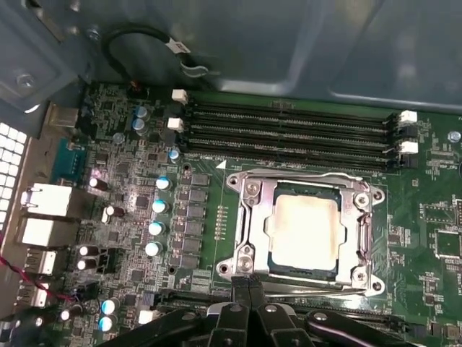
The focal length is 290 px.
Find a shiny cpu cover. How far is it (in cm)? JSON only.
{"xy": [307, 178], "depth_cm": 18.7}
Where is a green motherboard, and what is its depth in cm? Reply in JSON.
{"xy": [426, 217], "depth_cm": 18.2}
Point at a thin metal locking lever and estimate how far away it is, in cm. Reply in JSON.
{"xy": [316, 293], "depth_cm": 17.1}
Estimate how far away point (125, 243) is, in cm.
18.2
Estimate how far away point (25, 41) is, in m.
0.121
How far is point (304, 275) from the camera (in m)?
0.173
